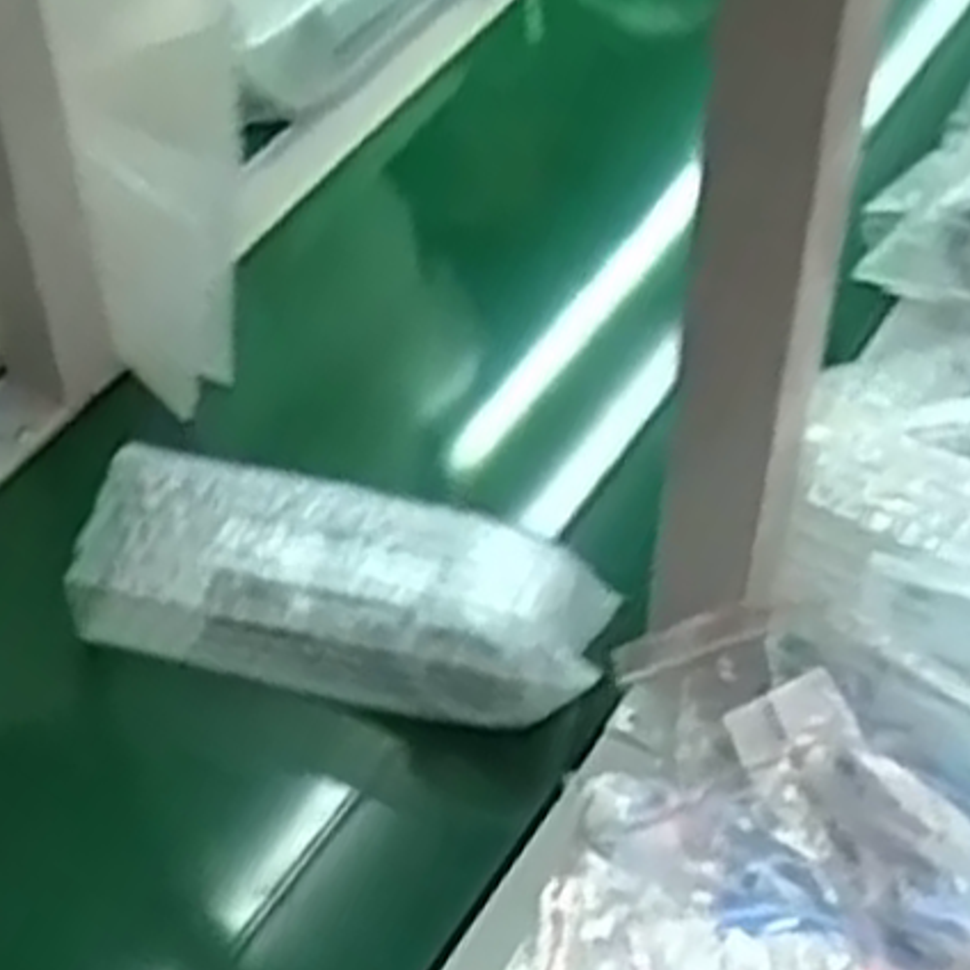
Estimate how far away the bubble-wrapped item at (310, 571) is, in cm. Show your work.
Edges: (74, 546), (602, 673)
True size ≈ 22.0 cm
Size in pixels = sqrt((602 - 74)^2 + (673 - 546)^2) = 543 px
Focal length ≈ 1740 px
Depth = focal length * true size / size in pixels = 1740 * 22.0 / 543 = 70.5 cm
